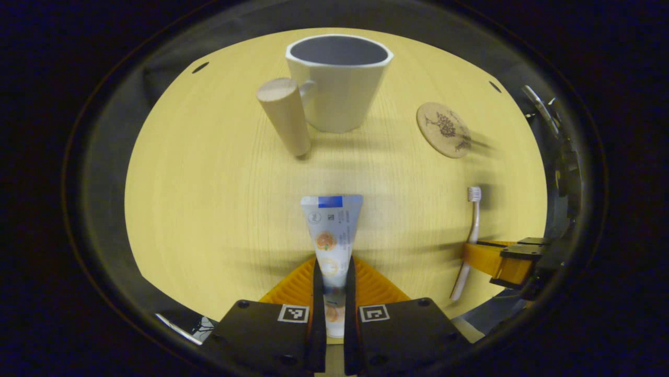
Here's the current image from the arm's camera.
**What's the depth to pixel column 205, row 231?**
16.1 cm.

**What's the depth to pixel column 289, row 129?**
10.6 cm.

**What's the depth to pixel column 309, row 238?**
16.6 cm.

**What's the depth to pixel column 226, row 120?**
18.5 cm.

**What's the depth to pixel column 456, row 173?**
18.2 cm.

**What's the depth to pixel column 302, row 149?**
14.7 cm.

